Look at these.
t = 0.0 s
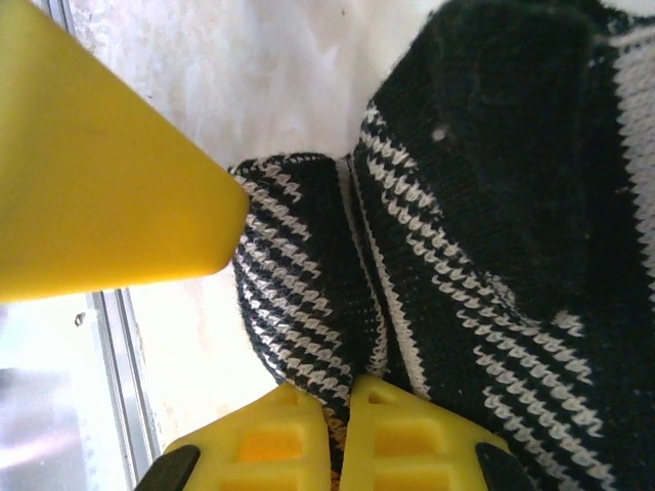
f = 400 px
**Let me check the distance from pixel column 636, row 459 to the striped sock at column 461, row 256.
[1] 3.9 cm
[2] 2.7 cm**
[1]

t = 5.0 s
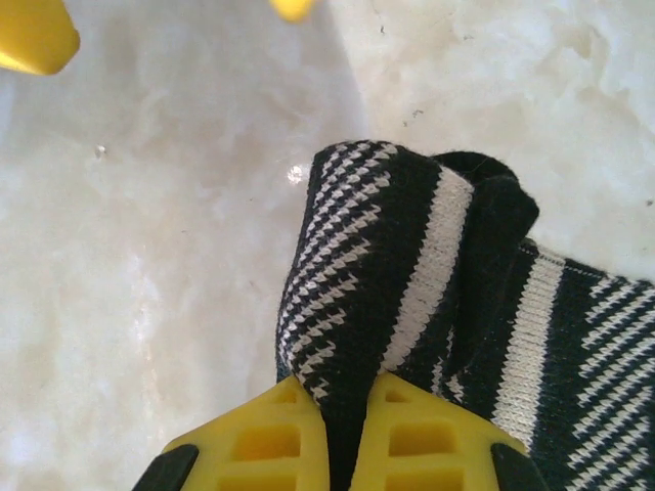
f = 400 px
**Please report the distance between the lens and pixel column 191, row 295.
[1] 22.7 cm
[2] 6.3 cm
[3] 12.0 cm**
[3]

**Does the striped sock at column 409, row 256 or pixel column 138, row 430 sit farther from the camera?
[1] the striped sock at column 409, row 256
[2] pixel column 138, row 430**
[2]

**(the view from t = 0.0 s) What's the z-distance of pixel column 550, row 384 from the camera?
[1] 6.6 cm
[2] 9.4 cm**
[1]

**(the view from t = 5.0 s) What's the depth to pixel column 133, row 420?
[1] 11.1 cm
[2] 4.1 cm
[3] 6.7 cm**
[1]

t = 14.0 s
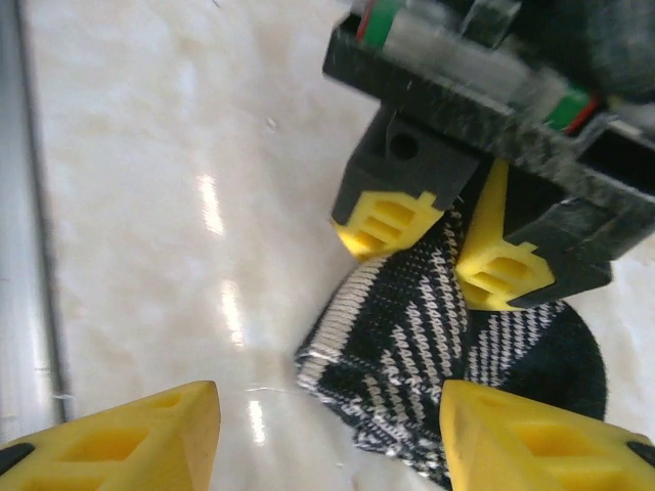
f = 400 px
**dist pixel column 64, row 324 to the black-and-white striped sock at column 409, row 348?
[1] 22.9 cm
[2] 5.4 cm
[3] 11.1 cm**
[3]

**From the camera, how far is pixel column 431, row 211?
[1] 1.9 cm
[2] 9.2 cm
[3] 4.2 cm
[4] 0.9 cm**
[2]

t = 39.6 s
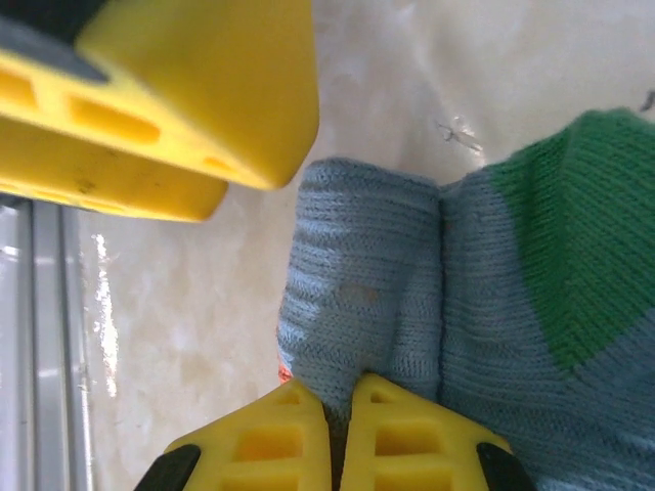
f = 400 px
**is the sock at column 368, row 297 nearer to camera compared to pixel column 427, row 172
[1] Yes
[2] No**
[1]

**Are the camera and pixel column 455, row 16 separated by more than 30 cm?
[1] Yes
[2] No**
[2]

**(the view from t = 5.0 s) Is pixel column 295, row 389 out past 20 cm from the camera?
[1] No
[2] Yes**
[1]

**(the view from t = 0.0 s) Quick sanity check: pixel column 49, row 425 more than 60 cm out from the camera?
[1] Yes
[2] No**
[2]

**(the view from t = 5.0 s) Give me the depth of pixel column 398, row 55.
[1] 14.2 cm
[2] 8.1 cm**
[1]

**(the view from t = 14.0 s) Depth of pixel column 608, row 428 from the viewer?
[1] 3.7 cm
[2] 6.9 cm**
[2]

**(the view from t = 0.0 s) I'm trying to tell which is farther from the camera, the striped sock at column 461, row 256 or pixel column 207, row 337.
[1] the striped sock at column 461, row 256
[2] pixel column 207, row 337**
[2]

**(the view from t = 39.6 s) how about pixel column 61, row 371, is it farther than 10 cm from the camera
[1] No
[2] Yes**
[2]

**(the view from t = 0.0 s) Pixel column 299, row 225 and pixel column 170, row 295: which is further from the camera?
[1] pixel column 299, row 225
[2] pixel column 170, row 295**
[2]

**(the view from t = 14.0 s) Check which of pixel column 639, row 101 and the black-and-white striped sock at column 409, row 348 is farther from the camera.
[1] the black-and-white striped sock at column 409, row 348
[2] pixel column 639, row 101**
[1]

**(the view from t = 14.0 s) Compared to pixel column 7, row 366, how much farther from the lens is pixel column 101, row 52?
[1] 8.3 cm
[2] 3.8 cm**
[2]

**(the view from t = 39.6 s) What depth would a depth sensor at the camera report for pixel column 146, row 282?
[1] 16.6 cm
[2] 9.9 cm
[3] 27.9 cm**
[1]

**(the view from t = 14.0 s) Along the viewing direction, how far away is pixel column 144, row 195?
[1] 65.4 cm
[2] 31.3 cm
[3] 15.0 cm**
[3]

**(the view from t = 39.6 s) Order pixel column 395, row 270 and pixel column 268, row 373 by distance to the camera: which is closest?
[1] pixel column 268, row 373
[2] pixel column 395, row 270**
[2]

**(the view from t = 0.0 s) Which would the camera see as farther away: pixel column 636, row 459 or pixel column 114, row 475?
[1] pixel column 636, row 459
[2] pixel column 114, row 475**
[2]

